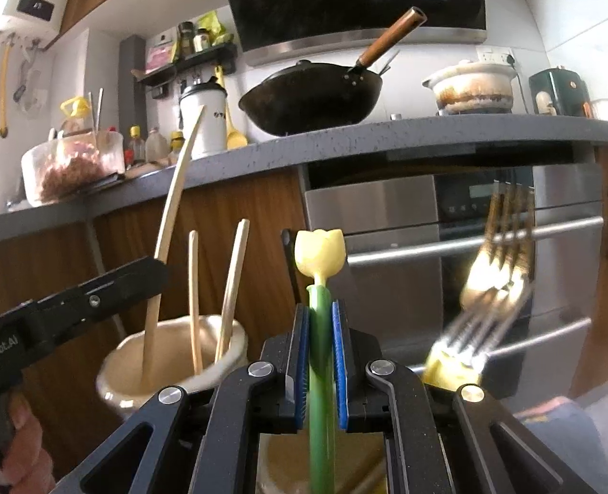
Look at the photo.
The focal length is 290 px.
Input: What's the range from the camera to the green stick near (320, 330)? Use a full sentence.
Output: The distance from the camera to the green stick near (320, 330) is 11.4cm.
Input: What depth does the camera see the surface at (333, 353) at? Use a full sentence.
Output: The distance from the camera to the surface at (333, 353) is 10.1cm.
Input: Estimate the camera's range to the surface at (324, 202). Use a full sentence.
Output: The scene depth at the surface at (324, 202) is 44.1cm.
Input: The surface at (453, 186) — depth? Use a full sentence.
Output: Relative to the camera, the surface at (453, 186) sits at a depth of 40.5cm.
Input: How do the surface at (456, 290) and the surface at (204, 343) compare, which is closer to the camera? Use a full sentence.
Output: Out of the surface at (456, 290) and the surface at (204, 343), closest to the camera is the surface at (204, 343).
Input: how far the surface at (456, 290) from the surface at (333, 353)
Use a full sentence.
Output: The estimated distance from the surface at (333, 353) to the surface at (456, 290) is 41.8cm.
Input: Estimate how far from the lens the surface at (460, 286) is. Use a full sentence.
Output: The camera sees the surface at (460, 286) at a depth of 43.7cm.
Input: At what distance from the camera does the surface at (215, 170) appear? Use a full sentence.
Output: From the lens, the surface at (215, 170) is about 42.5cm away.
